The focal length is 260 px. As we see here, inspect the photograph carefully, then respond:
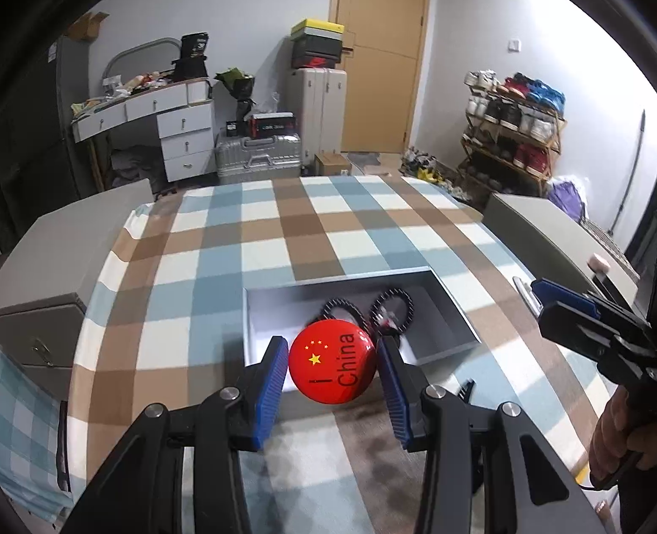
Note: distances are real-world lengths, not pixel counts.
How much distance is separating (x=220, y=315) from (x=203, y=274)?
0.08 m

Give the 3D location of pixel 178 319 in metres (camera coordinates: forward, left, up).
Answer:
(0.255, 0.170, -0.057)

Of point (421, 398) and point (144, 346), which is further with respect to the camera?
point (144, 346)

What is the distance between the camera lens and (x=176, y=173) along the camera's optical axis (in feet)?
4.54

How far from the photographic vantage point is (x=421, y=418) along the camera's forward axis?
6.6 cm

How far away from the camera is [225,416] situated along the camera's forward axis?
2.49 inches

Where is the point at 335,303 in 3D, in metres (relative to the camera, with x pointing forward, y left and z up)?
(0.221, -0.006, -0.031)

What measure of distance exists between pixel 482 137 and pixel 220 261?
1.71 metres

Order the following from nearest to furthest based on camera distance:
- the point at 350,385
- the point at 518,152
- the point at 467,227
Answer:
the point at 350,385 → the point at 467,227 → the point at 518,152

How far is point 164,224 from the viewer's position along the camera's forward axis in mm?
398

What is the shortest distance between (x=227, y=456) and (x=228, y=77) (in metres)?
1.88

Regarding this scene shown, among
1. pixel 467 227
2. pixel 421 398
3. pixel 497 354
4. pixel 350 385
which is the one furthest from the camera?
pixel 467 227

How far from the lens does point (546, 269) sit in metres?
0.39

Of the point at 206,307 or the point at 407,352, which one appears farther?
the point at 206,307

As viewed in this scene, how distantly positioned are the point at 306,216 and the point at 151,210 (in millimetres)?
310

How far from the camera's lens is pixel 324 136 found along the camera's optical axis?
1543mm

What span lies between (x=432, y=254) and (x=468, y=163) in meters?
1.59

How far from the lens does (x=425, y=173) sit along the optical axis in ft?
5.33

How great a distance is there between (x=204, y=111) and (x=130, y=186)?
111.4cm

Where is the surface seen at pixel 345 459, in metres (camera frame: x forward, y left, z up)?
(0.165, -0.013, -0.151)

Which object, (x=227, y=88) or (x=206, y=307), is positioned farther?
(x=227, y=88)

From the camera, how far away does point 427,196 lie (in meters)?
0.55

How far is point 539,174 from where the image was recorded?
1018 millimetres
